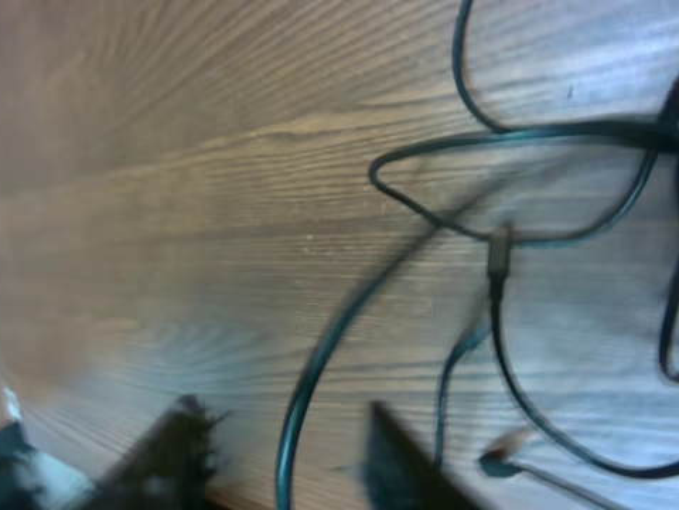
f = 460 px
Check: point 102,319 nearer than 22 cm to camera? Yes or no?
no
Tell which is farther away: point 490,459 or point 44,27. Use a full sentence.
As for point 490,459 and point 44,27, the farther away is point 44,27.
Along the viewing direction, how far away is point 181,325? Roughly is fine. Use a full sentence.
The depth at point 181,325 is 45 cm.
